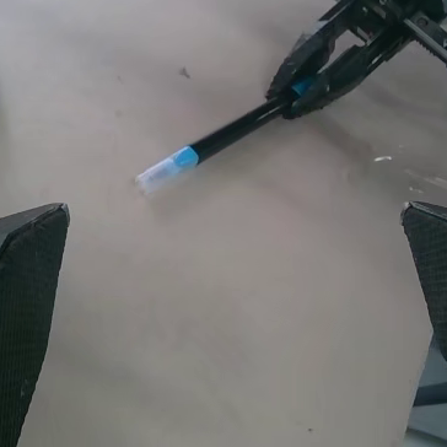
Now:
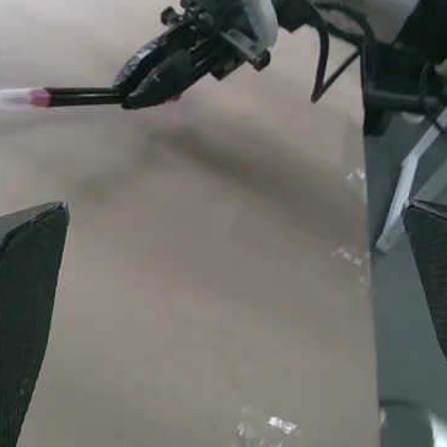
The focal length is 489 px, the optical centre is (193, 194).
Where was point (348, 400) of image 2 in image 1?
out of view
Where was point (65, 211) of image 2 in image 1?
on the gripper
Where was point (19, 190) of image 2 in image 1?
out of view
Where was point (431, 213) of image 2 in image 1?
on the gripper
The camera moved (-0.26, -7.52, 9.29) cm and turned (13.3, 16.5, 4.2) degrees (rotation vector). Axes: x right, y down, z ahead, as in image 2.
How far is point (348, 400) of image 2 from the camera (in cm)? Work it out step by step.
In image 1: out of view, so can't triangulate
Depth ≈ 23.2 cm
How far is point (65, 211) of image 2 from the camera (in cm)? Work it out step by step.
In image 1: it moves with the camera, so can't triangulate
Depth ≈ 10.0 cm
